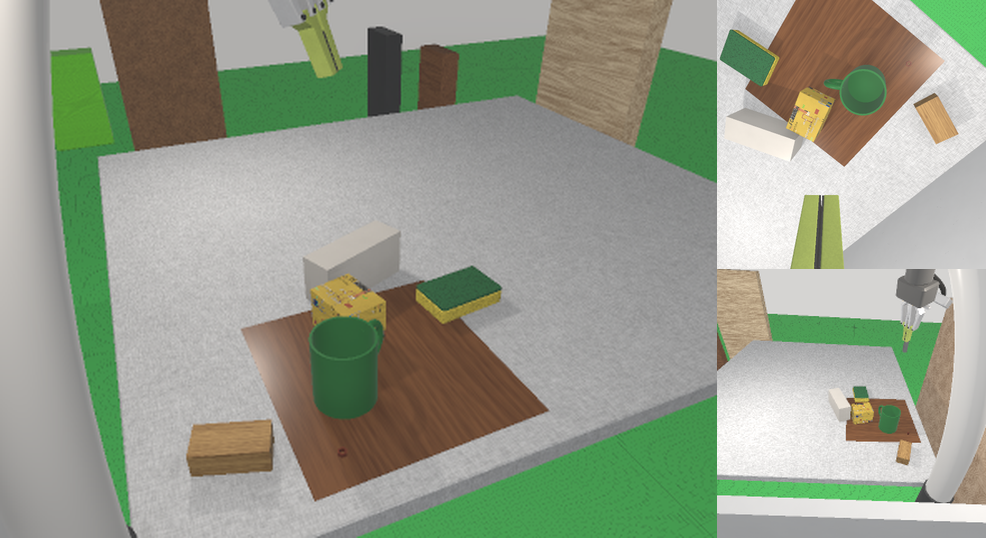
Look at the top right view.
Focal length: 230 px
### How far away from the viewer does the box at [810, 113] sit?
44.1 cm.

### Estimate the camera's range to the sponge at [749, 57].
44.9 cm.

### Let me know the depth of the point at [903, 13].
42.0 cm.

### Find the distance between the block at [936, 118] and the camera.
45.0 cm.

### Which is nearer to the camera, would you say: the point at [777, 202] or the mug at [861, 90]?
The mug at [861, 90].

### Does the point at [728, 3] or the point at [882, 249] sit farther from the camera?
The point at [882, 249].

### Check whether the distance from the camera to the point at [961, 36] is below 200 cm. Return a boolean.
True

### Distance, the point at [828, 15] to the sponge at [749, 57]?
17.8 cm.

